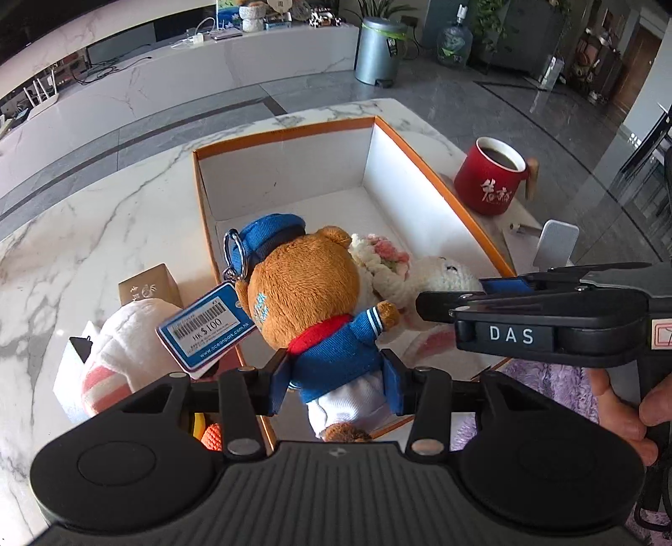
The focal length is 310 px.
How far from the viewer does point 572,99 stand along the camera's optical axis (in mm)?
2451

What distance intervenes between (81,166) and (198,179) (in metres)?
1.37

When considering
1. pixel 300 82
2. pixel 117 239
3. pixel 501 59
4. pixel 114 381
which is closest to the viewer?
pixel 114 381

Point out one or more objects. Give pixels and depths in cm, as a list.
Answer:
- white plush (122, 336): 17.2 cm
- box (424, 168): 28.8 cm
- bear (311, 294): 13.7 cm

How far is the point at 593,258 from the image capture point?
101.4 cm

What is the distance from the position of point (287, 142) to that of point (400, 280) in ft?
0.69

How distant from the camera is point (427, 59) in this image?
1982 millimetres

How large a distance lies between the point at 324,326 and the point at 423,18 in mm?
2620

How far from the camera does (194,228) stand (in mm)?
366

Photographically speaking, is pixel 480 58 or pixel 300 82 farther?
pixel 480 58

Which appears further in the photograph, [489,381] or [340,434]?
[340,434]

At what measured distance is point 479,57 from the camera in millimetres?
1943

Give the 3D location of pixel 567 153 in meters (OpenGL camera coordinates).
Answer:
(1.488, 0.827, -1.496)

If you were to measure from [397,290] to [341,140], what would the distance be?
223 mm

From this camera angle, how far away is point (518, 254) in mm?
383

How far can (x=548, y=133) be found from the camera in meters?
1.60

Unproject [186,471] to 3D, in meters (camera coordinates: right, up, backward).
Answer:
(-0.030, -0.037, -0.048)

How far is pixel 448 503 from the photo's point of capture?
0.140 ft
